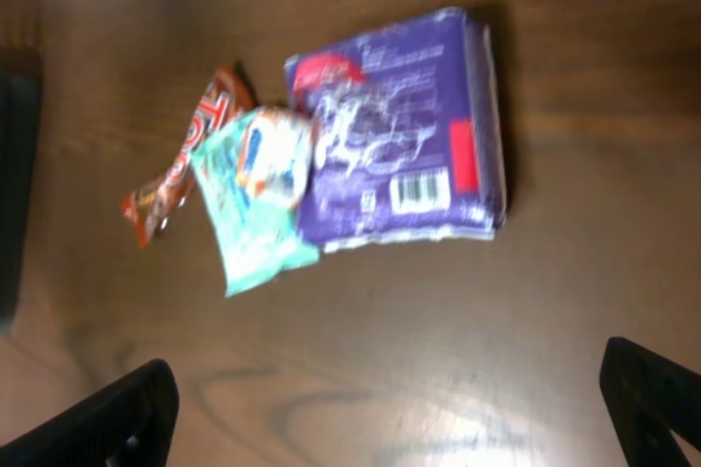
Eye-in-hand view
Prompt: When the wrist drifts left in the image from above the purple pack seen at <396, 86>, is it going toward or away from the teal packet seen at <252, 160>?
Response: Toward

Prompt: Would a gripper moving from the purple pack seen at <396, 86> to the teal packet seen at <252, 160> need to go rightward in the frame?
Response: No

